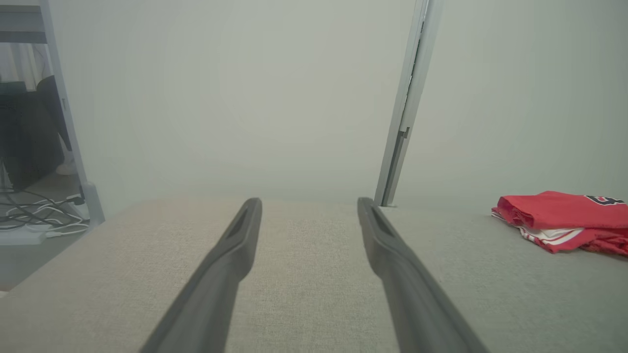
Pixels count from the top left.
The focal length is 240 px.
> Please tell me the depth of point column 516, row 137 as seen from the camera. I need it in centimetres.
75 centimetres
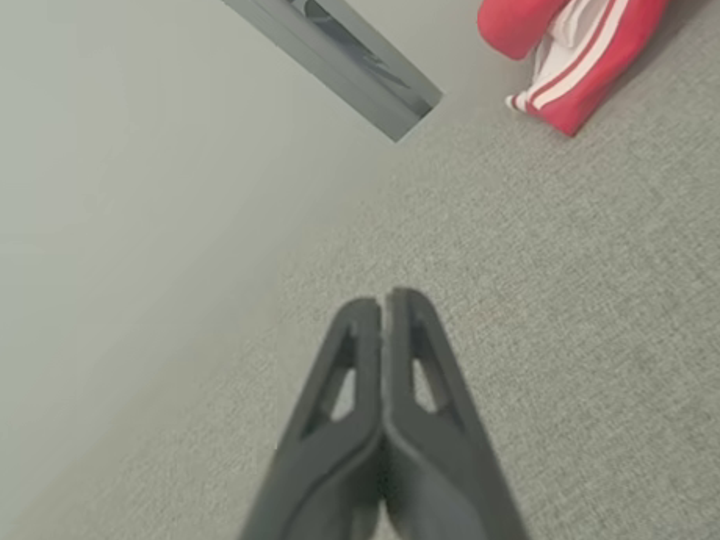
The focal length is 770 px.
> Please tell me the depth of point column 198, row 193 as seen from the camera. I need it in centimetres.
80 centimetres
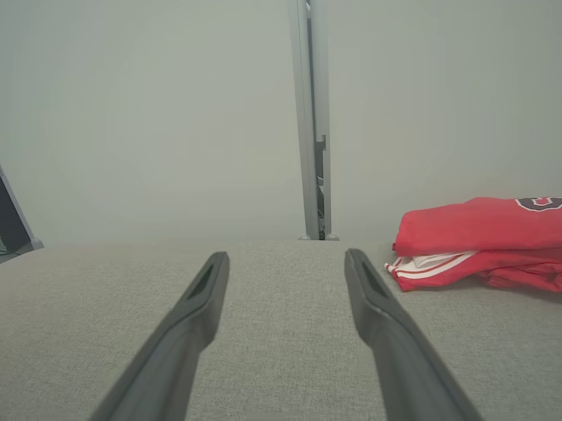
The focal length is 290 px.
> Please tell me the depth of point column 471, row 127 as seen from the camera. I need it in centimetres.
63 centimetres
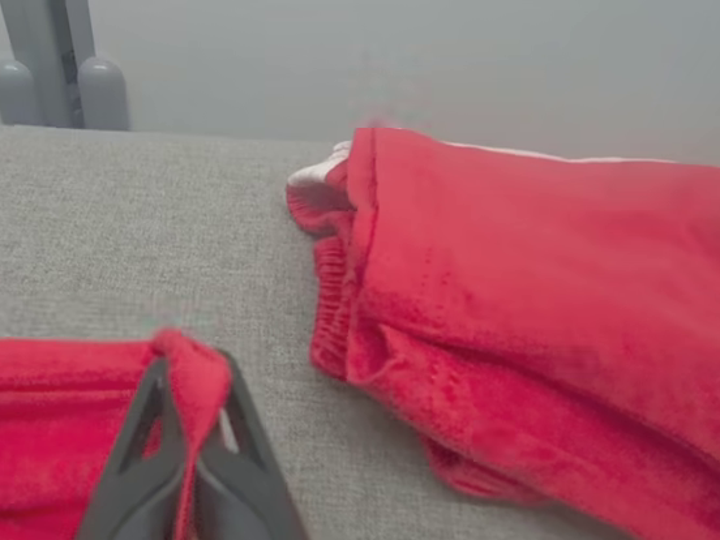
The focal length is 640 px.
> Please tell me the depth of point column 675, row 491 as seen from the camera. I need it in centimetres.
15 centimetres
